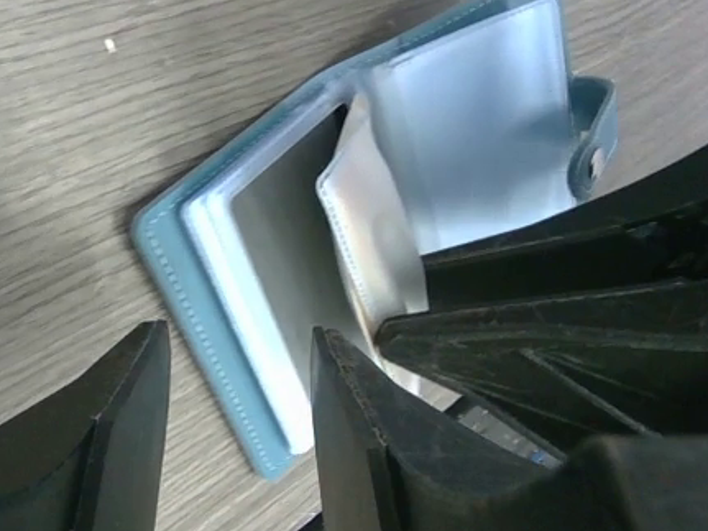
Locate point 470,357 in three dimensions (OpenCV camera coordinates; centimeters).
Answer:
(2.9, 2.3, 18.8)

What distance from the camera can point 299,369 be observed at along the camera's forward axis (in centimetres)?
21.1

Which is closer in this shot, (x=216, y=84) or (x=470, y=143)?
(x=216, y=84)

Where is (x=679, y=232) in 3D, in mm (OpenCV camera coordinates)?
(79, -8, 187)

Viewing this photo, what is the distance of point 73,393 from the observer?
99 millimetres

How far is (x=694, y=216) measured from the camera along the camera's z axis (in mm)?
184

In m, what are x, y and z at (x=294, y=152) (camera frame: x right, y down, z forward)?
(-0.016, -0.031, 0.192)

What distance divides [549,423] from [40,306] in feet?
0.44

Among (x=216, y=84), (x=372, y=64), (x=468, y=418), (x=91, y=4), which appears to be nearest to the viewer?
(x=91, y=4)

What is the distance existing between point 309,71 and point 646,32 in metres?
0.23

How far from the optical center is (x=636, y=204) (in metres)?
0.19

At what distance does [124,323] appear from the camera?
17.6cm

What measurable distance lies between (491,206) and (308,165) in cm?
6.3

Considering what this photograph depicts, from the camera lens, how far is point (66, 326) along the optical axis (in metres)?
0.16

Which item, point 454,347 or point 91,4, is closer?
point 91,4

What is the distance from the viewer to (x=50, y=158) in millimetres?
150

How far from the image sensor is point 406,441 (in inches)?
3.40

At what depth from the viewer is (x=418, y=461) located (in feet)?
0.26

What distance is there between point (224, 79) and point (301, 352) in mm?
81

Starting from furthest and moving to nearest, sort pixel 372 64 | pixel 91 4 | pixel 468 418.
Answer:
pixel 468 418, pixel 372 64, pixel 91 4

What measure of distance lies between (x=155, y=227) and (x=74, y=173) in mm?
24

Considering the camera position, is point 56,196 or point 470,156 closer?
point 56,196

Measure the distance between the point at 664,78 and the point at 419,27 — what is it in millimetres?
228
